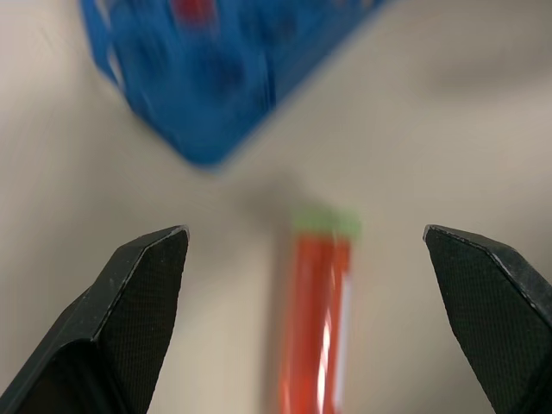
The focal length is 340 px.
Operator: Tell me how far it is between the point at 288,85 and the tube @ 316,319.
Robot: The Euclidean distance from the point at 288,85 to the tube @ 316,319 measures 12.5 cm.
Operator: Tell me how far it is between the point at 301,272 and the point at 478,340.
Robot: The Euclidean distance from the point at 301,272 to the point at 478,340 measures 8.7 cm.
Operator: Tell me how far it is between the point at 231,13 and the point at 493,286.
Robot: The Euclidean distance from the point at 231,13 to the point at 493,286 measures 16.2 cm.
